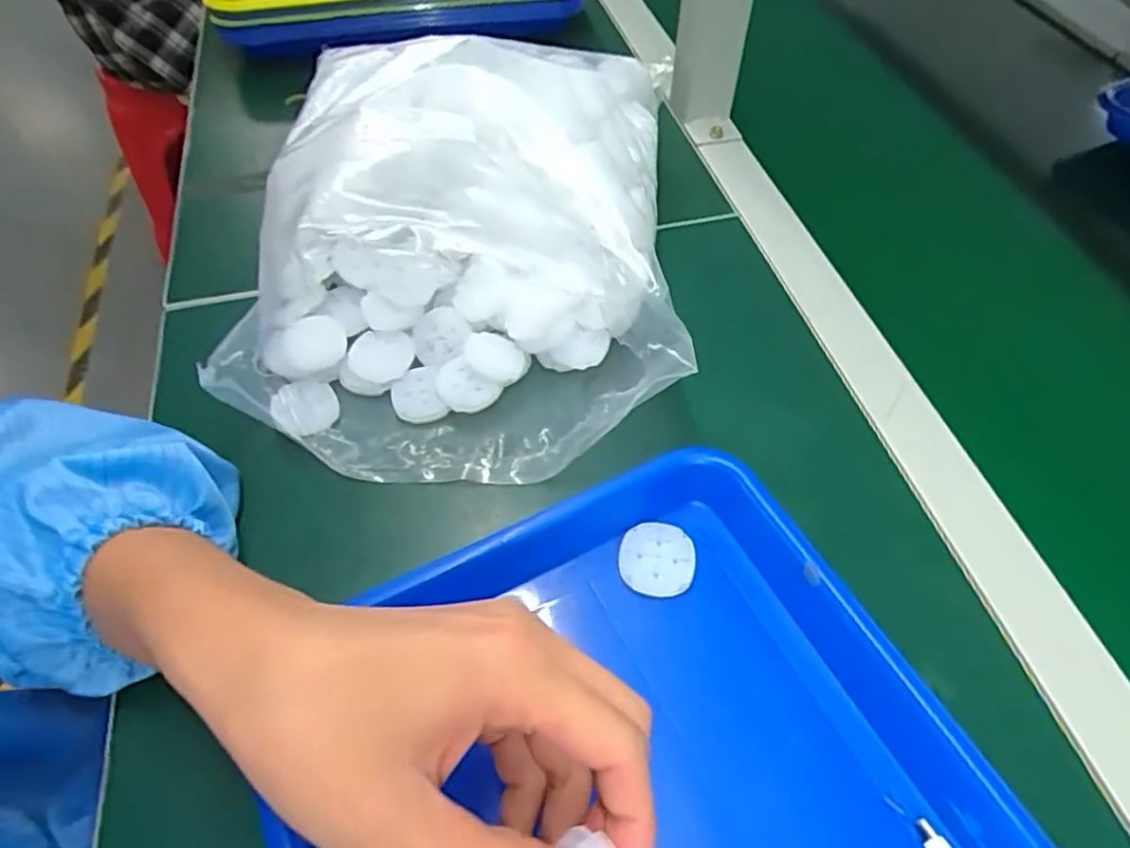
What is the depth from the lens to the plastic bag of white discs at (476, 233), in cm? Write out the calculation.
Edge pixels: (198, 367), (697, 367)
Real span parallel to the image plane ≈ 30.2 cm
Span in pixels = 697 - 198 = 499 px
Focal length ≈ 690 px
Depth = focal length · real span / span in pixels = 690 · 30.2 / 499 = 41.8 cm
